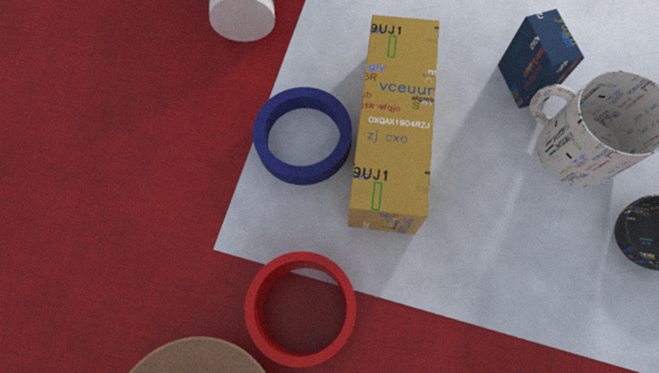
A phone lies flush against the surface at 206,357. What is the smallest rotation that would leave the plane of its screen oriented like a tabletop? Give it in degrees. 54 degrees
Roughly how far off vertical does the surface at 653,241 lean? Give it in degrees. 90 degrees
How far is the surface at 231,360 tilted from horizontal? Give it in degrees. 55 degrees
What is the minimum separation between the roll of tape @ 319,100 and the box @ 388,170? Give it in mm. 6 millimeters
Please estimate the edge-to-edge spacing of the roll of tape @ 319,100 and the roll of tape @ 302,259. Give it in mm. 75 millimeters
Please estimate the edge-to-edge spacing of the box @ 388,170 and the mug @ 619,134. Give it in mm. 96 millimeters
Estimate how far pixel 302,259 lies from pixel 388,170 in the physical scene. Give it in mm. 104 millimeters
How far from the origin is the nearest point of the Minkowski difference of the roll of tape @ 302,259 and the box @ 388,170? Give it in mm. 42 millimeters
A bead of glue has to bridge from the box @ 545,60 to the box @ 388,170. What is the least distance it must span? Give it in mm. 77 millimeters
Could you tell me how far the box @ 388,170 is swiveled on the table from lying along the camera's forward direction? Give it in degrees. 12 degrees
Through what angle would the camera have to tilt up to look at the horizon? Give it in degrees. 71 degrees
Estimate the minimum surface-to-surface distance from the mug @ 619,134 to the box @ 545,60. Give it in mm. 8 millimeters
